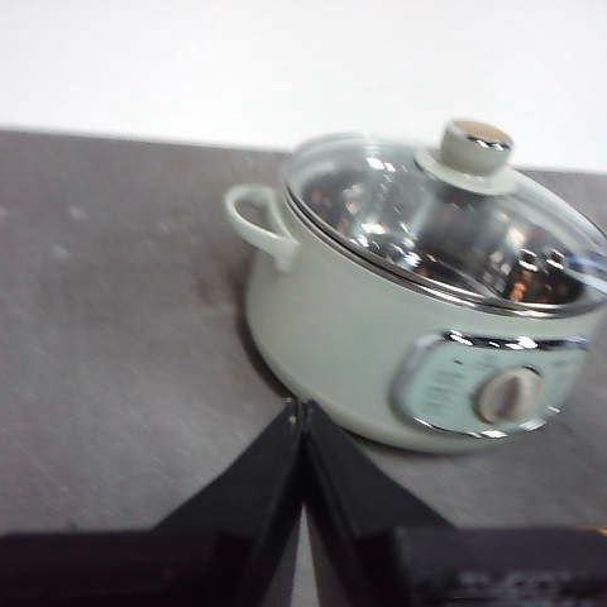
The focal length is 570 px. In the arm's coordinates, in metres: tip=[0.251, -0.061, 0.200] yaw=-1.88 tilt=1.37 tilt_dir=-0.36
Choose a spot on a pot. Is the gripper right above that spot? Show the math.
Pot: at (419, 343)
Going straight down, the gripper lands: below the picture
Error right in the picture ≈ 0.086 m
Error up in the picture ≈ 0.163 m
Picture right, in the arm's axes = (cos(yaw), sin(yaw)) = (cos(-1.88), sin(-1.88)) = (-0.304, -0.953)
Picture up, in the arm's axes = (-sin(yaw), cos(yaw)) = (0.953, -0.304)
Move = error right · picture right + error up · picture up = 0.086 · (-0.304, -0.953) + 0.163 · (0.953, -0.304) = (0.129, -0.132) m
Target = tip + move = (0.251, -0.061) + (0.129, -0.132) = (0.380, -0.193) m
Distance to move = √(0.129² + (-0.132)²) = 0.185 m
Lined up (within 0.02 m)? 0.185 ≥ 0.02, so no
